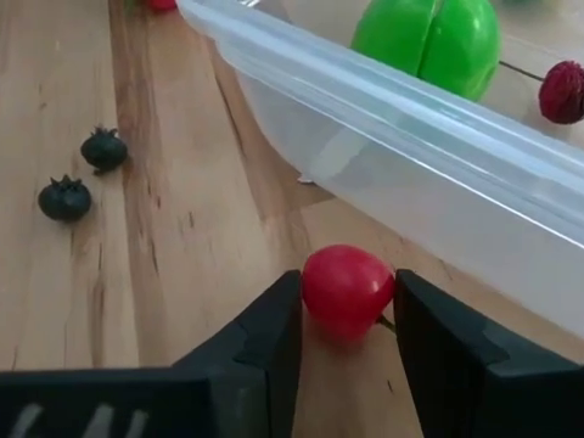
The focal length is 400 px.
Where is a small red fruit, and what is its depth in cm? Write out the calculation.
Location: (568, 86)
Endpoints: (567, 61), (567, 123)
Apparent size = 123 - 61 = 62 px
Actual size ≈ 2.3 cm
Distance = focal length * actual size / apparent size = 400 * 2.3 / 62 = 14.8 cm
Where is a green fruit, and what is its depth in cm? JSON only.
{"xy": [431, 37], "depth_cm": 13.0}
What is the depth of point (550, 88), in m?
0.150
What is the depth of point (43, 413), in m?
0.036
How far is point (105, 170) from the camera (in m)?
0.152
